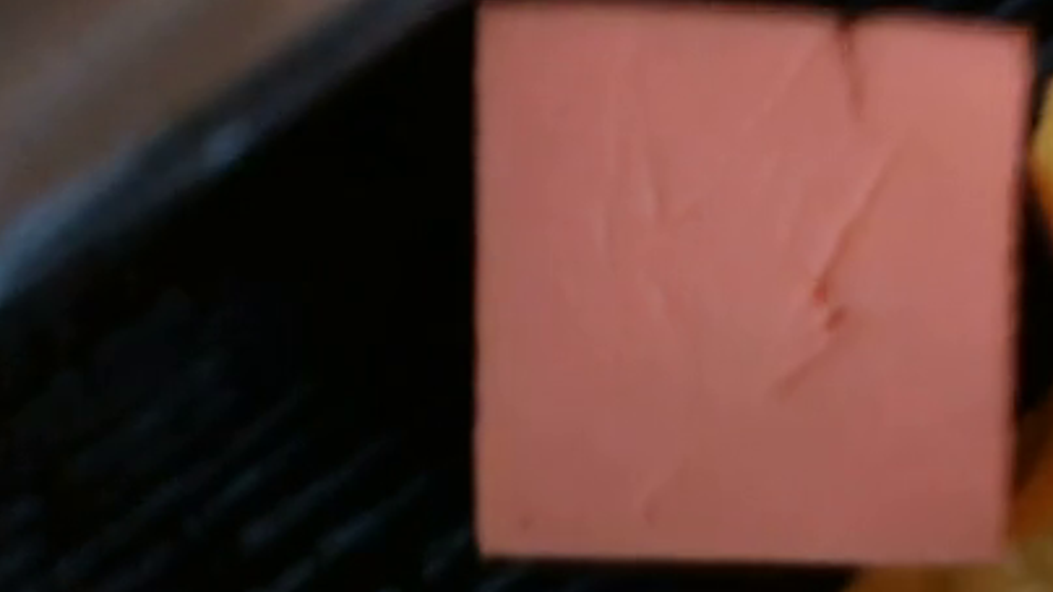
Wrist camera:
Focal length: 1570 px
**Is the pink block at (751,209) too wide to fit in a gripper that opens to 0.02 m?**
Yes

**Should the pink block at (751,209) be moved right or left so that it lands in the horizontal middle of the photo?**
Left

